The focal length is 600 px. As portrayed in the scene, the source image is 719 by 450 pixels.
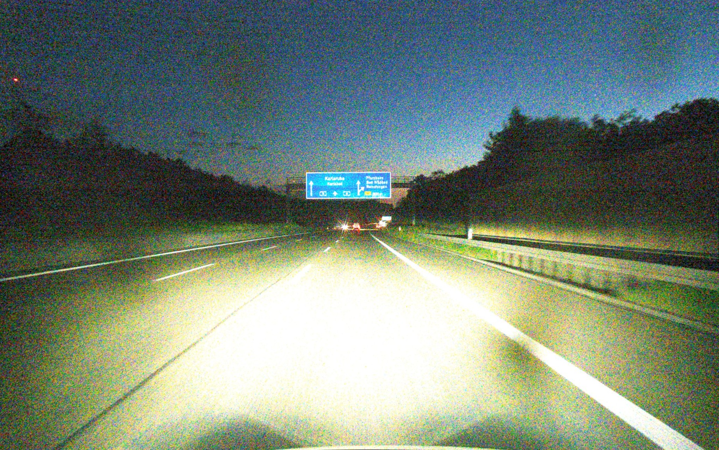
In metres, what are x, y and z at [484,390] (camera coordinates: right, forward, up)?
(1.13, 5.73, -1.52)

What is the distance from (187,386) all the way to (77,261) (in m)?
17.8

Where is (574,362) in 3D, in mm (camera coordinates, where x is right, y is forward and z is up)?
(2402, 6950, -1539)

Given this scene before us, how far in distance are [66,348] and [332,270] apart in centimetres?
1274

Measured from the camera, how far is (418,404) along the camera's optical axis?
5.26 meters

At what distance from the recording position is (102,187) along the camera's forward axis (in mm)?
79123

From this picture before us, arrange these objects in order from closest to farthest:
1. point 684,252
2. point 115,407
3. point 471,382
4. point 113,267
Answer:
point 115,407, point 471,382, point 684,252, point 113,267

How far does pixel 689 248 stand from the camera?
46.4 ft

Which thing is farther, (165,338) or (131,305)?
(131,305)

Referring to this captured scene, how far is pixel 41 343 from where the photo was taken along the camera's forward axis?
760 centimetres

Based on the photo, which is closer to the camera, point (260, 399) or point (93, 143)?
point (260, 399)

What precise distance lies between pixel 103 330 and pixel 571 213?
17.4m

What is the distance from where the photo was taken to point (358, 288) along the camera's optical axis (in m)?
14.7

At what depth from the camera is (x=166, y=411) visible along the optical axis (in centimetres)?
497

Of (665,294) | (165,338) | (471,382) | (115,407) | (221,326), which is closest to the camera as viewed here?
(115,407)

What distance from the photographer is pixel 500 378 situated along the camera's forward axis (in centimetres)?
612

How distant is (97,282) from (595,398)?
1306 centimetres

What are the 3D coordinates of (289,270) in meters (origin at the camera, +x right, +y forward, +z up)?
(-2.42, 19.24, -1.50)

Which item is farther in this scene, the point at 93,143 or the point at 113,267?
the point at 93,143

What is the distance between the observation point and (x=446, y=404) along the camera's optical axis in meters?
5.27

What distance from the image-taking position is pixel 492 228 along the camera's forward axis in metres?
34.2

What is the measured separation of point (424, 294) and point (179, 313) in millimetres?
5575

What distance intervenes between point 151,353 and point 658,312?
8.69m
